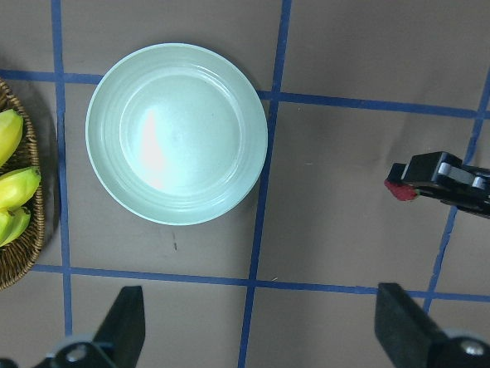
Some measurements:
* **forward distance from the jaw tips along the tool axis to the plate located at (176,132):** 0.30 meters
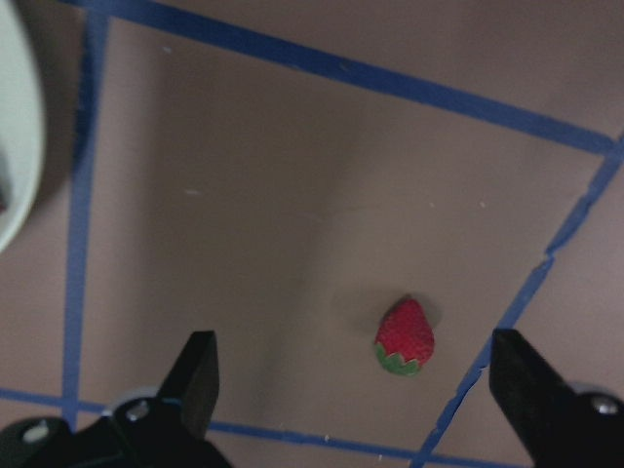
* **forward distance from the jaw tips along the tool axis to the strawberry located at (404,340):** 0.07 meters
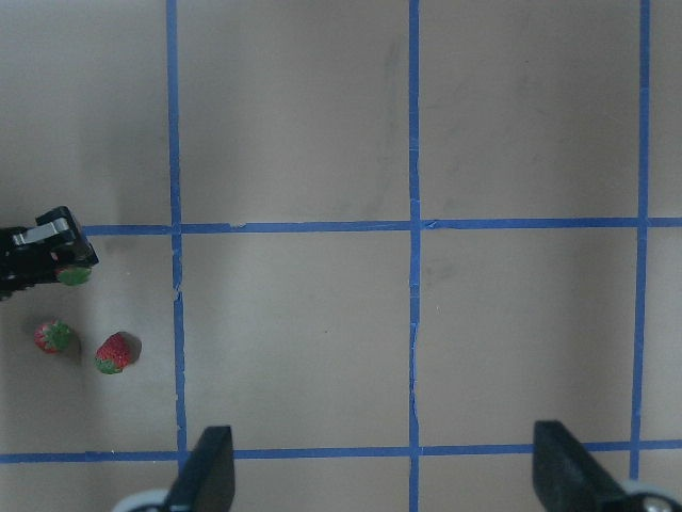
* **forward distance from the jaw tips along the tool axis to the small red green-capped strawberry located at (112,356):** 0.32 meters
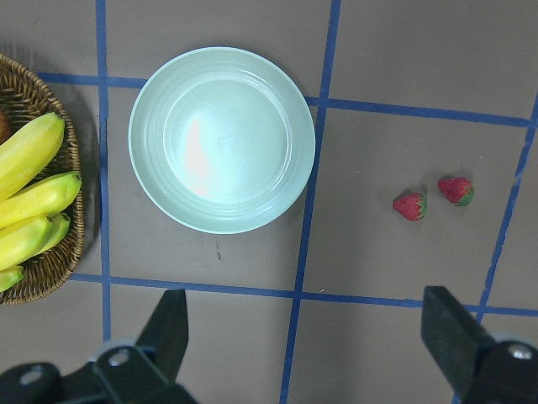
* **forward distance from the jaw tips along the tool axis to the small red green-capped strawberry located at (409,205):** 0.28 meters
